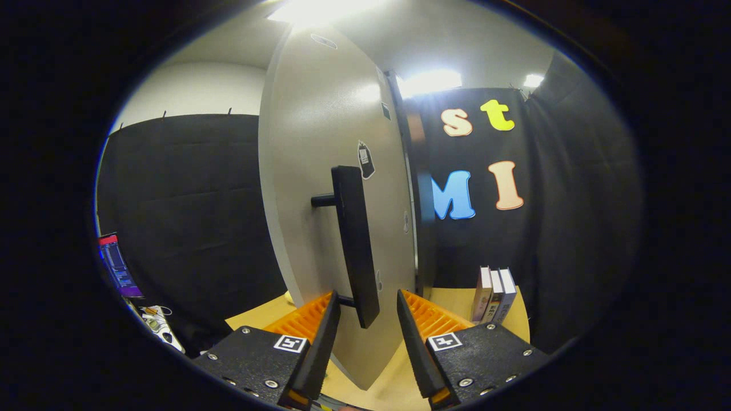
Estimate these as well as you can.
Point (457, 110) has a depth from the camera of 90 cm.
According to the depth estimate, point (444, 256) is 98 cm from the camera.
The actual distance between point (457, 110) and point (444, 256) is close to 102 cm.
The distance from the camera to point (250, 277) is 104 cm.
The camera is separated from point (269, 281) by 112 cm.
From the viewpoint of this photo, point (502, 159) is 80 cm away.
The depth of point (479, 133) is 85 cm.
